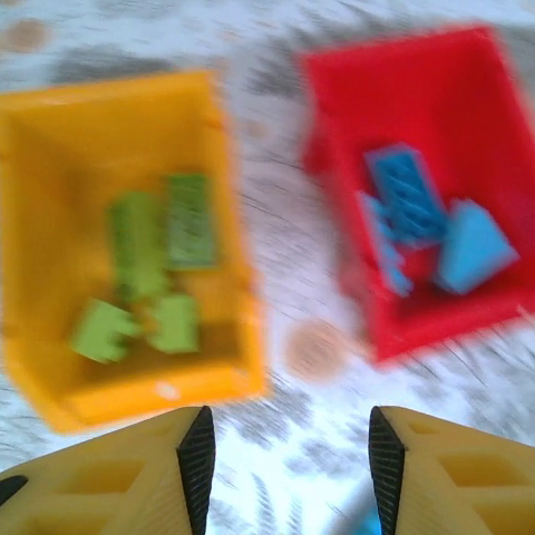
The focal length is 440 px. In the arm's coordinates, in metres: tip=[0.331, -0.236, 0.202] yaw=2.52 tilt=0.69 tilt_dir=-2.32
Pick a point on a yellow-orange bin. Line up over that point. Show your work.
Yellow-orange bin: at (23, 223)
Going straight down, the gripper lands at: (262, 393)
Error right in the picture: about -0.122 m
Error up in the picture: about 0.086 m
Picture right, in the arm's axes = (cos(yaw), sin(yaw)) = (cos(2.52), sin(2.52)) = (-0.813, 0.582)
Picture up, in the arm's axes = (-sin(yaw), cos(yaw)) = (-0.582, -0.813)
Move = error right * picture right + error up * picture up = -0.122 * (-0.813, 0.582) + 0.086 * (-0.582, -0.813) = (0.049, -0.141) m
Target = tip + move = (0.331, -0.236) + (0.049, -0.141) = (0.380, -0.377) m
Distance to move = sqrt(0.049^2 + (-0.141)^2) = 0.149 m
Lined up before moving (within 0.02 m)? 0.149 >= 0.02, so no
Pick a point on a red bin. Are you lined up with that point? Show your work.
Red bin: at (503, 134)
Going straight down, the gripper lands at: (262, 393)
Error right in the picture: about 0.143 m
Error up in the picture: about 0.147 m
Picture right, in the arm's axes = (cos(yaw), sin(yaw)) = (cos(2.52), sin(2.52)) = (-0.813, 0.582)
Picture up, in the arm's axes = (-sin(yaw), cos(yaw)) = (-0.582, -0.813)
Move = error right * picture right + error up * picture up = 0.143 * (-0.813, 0.582) + 0.147 * (-0.582, -0.813) = (-0.202, -0.036) m
Target = tip + move = (0.331, -0.236) + (-0.202, -0.036) = (0.129, -0.272) m
Distance to move = sqrt((-0.202)^2 + (-0.036)^2) = 0.205 m
Lined up (within 0.02 m)? 0.205 >= 0.02, so no
